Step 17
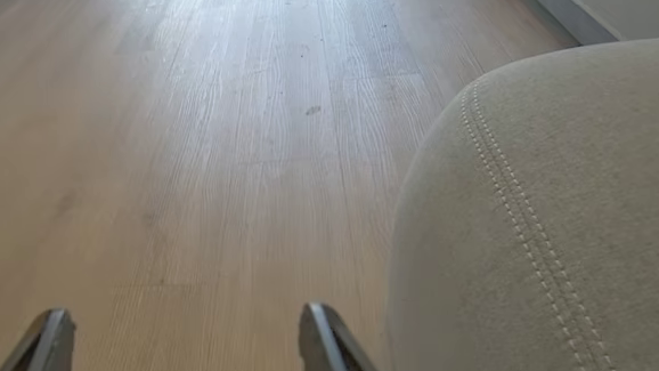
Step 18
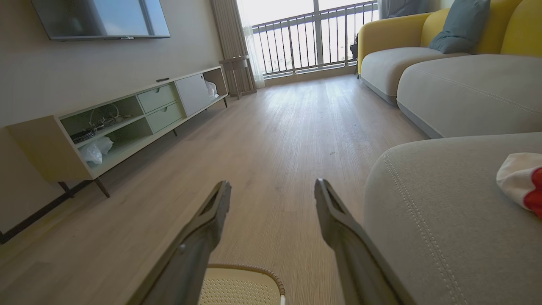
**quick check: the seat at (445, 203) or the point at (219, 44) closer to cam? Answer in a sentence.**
I'd say the seat at (445, 203).

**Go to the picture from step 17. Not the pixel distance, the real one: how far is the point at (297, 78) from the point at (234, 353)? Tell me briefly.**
About 720 mm apart.

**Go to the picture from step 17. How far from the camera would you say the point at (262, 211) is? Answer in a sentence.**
The depth is 850 mm.

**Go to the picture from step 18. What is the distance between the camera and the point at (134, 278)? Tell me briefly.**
About 682 mm.

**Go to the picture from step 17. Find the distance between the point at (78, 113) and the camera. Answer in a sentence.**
I'd say 1159 mm.

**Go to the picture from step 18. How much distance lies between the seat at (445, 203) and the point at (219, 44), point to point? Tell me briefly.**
3701 mm or so.

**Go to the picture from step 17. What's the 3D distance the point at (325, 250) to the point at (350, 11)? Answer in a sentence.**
My estimate is 887 mm.

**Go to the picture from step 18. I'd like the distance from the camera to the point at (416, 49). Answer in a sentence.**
It's roughly 1657 mm from the lens.

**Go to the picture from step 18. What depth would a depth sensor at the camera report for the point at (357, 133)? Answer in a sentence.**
It's roughly 1328 mm from the lens.

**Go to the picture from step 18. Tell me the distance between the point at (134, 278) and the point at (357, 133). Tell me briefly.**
Around 1303 mm.

